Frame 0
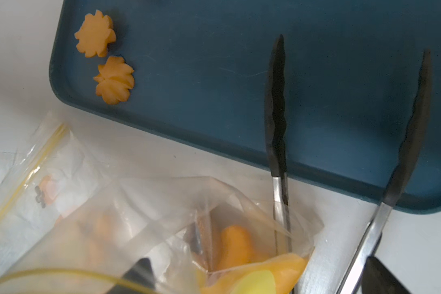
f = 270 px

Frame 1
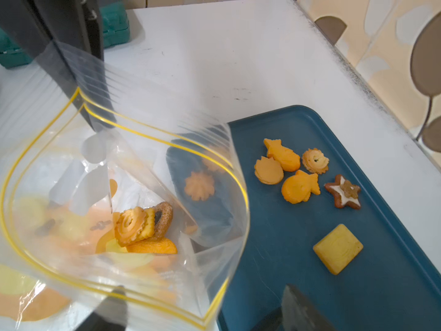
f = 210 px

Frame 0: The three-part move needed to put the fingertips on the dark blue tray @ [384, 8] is 9.6 cm right, 6.7 cm up and 15.2 cm forward.
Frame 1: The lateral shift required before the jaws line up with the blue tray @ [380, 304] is 20.6 cm right.
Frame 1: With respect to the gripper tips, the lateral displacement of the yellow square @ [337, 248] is 16.4 cm right.
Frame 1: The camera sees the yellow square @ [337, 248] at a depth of 25.1 cm.
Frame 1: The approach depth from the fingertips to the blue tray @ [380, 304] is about 9.4 cm.
